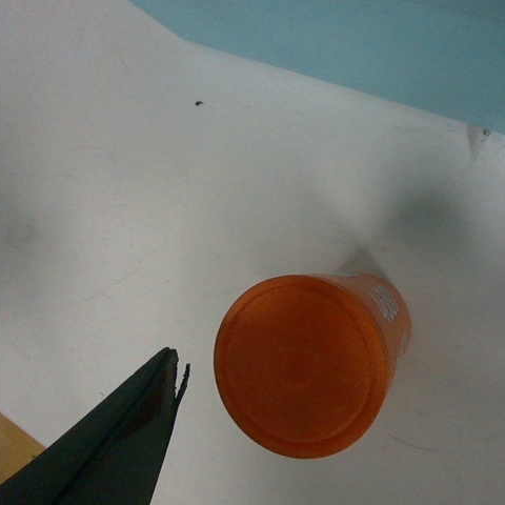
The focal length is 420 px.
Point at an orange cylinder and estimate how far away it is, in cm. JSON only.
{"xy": [308, 349], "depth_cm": 10.3}
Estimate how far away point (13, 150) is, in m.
0.254
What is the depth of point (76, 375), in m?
0.230
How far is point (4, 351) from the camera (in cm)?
25.0
